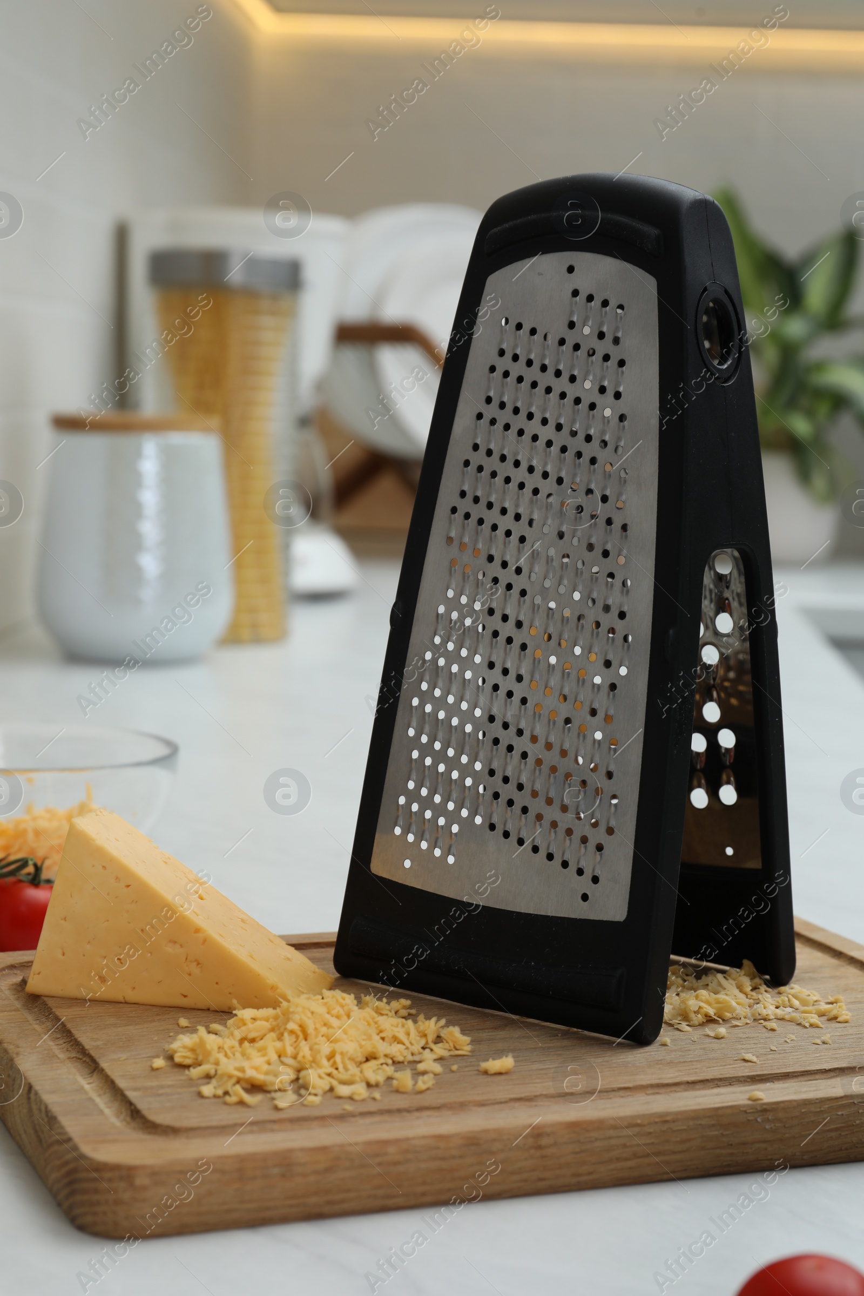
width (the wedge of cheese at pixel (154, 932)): 4 centimetres.
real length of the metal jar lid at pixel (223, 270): 9 centimetres.
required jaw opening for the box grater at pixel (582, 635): 12 centimetres.
